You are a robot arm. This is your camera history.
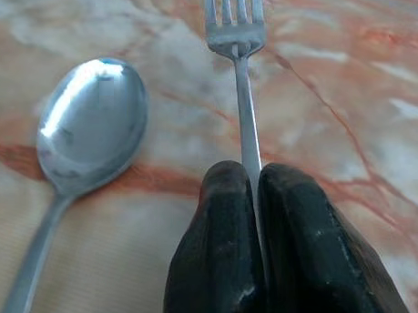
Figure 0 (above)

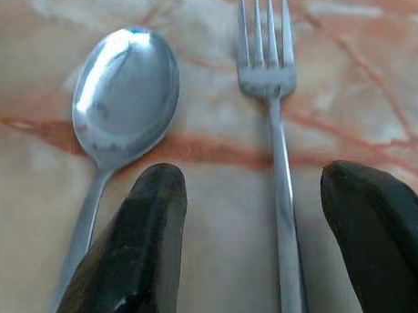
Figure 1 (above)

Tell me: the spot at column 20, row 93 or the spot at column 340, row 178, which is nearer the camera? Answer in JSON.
{"result": "spot at column 340, row 178"}
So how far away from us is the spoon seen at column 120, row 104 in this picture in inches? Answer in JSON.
{"result_in": 5.3}
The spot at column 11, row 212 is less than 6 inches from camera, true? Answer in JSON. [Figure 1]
{"result": true}
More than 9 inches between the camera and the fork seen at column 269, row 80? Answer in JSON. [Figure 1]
{"result": false}
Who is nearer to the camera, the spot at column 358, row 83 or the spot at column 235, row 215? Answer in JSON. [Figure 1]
{"result": "spot at column 235, row 215"}
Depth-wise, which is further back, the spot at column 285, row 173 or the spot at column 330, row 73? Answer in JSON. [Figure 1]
{"result": "spot at column 330, row 73"}
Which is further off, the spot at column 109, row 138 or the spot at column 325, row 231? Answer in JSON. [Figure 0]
{"result": "spot at column 109, row 138"}
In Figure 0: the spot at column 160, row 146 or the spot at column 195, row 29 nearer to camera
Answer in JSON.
{"result": "spot at column 160, row 146"}
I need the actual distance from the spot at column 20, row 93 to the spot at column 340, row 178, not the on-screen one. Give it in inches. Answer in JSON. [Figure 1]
{"result_in": 5.1}
